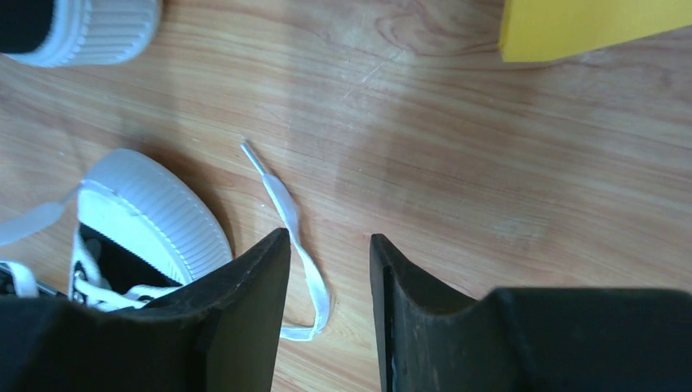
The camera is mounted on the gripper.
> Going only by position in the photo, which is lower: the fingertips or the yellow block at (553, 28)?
The fingertips.
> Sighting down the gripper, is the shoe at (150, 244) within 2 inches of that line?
No.
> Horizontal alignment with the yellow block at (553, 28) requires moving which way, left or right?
Right.
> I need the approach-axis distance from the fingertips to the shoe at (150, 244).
Roughly 1.7 centimetres.
